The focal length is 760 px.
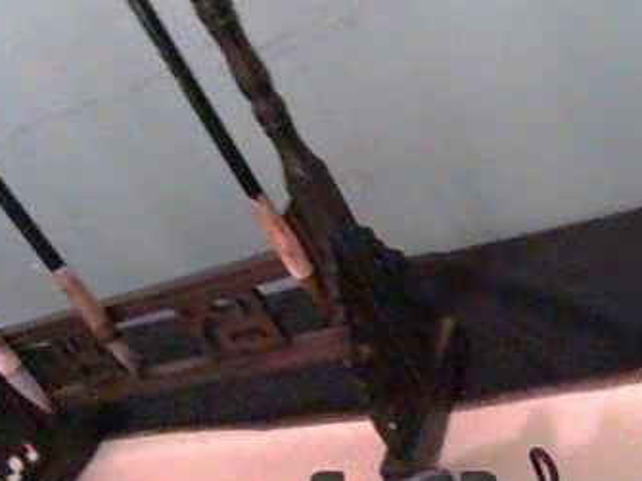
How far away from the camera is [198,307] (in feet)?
1.163

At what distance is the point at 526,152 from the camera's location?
16.39 inches

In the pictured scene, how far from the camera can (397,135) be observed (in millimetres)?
444

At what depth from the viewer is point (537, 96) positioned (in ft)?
1.300

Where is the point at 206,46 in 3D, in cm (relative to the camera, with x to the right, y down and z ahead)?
(-6.8, -11.6, 46.1)

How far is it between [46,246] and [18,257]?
33.0 centimetres

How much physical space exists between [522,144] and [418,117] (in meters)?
0.061

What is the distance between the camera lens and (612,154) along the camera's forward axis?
39.7 centimetres

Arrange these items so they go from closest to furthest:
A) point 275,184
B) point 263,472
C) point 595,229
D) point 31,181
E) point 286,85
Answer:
1. point 263,472
2. point 595,229
3. point 286,85
4. point 275,184
5. point 31,181

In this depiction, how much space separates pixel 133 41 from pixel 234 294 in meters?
0.218

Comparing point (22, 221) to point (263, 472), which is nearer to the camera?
point (22, 221)

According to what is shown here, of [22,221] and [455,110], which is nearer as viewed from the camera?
[22,221]

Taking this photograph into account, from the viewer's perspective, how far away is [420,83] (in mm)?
418

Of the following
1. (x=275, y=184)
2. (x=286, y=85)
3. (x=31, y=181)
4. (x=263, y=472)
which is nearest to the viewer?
(x=263, y=472)

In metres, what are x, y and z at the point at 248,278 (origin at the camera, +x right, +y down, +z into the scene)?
(-0.031, 0.017, 0.330)

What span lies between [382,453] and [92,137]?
0.319m

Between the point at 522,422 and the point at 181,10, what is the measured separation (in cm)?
30.5

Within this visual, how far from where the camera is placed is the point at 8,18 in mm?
506

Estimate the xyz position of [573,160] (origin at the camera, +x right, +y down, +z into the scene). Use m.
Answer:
(0.139, -0.044, 0.408)

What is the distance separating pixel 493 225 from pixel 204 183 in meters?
0.201

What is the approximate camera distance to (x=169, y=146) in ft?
1.702

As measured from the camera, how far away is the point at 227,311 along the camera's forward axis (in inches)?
13.78
